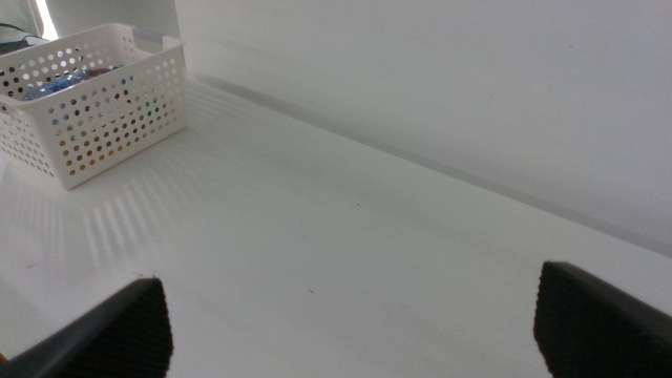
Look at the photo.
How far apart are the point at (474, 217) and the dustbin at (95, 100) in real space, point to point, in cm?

About 54.3cm.

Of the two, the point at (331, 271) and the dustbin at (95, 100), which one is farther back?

The dustbin at (95, 100).

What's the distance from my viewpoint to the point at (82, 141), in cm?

About 65.9cm.

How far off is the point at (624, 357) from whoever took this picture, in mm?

About 84mm.

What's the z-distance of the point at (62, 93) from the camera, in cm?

About 60.9cm.

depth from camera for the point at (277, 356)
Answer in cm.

About 46.5cm.

